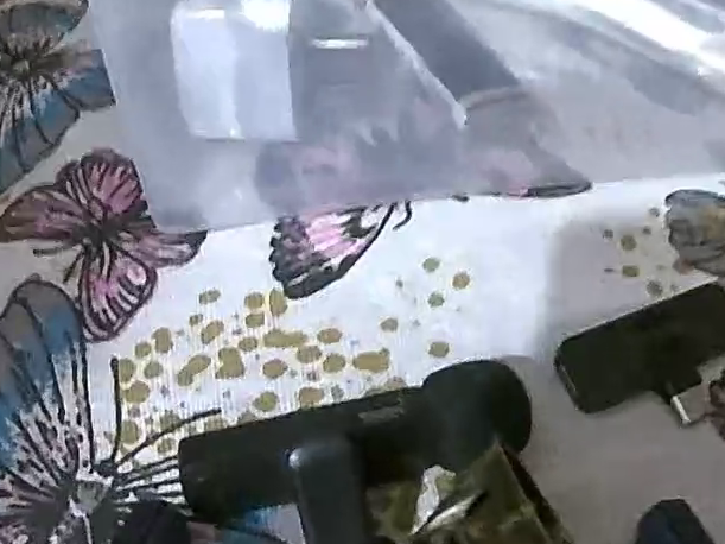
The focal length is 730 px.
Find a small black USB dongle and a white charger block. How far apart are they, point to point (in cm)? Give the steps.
Small black USB dongle: pixel (653, 346), depth ≈ 14.2 cm
White charger block: pixel (231, 55), depth ≈ 12.3 cm
Gap across the image ≈ 9.7 cm
Depth gap = 14.2 − 12.3 = 1.9 cm
Distance = √(gap across the image² + depth gap²) = √(9.7² + 1.9²) = 9.9 cm
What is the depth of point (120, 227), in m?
0.157
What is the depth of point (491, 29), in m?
0.131
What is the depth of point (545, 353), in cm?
14.5
